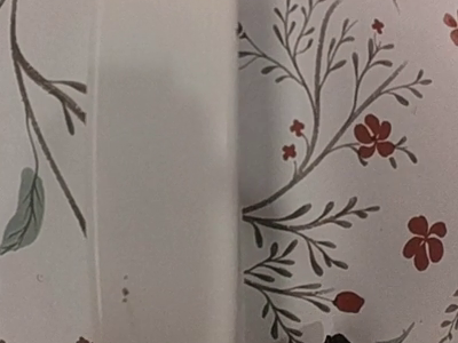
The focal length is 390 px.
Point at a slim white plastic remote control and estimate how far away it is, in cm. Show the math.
Pixel: (168, 333)
Opposite edges: (95, 184), (236, 184)
Size in pixels = 236 - 95 = 141 px
Actual size ≈ 2.6 cm
Distance = focal length × actual size / size in pixels = 390 × 2.6 / 141 = 7.2 cm
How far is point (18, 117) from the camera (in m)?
0.093
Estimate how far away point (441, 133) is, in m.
0.102
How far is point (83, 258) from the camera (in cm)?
9.5
